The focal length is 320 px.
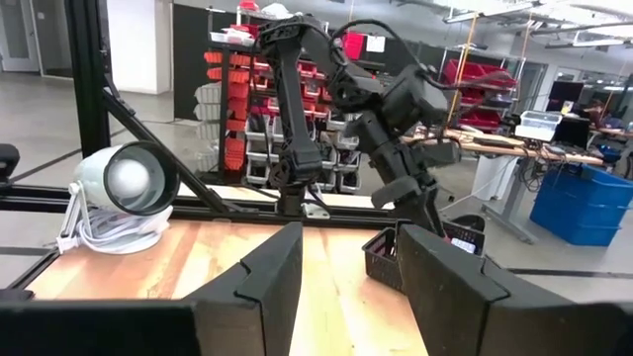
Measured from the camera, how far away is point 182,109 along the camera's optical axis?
13.524 ft

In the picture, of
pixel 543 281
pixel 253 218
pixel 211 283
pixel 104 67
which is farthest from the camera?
pixel 543 281

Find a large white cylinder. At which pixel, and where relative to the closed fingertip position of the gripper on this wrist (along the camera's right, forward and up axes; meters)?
(129, 183), offset (-0.288, 0.355, 0.012)

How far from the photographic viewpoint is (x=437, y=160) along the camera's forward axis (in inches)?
17.40

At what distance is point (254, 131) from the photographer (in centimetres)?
240.0

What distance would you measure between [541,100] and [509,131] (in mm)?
2827

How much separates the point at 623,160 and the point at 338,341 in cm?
530.0

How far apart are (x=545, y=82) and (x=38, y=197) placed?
19.721ft

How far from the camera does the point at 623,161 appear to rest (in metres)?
4.010

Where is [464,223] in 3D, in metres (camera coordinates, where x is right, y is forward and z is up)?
(0.330, 0.719, -0.101)

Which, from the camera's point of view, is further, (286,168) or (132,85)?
(132,85)

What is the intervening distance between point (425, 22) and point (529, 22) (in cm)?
148.6

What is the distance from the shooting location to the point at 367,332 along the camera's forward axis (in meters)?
0.419

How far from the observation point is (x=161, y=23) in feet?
15.504

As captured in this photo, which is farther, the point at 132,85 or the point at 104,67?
the point at 132,85

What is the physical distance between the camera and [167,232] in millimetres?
577

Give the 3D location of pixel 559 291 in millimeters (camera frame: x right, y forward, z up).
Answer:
(1584, 2072, -736)

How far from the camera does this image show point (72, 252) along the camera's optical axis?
488 millimetres
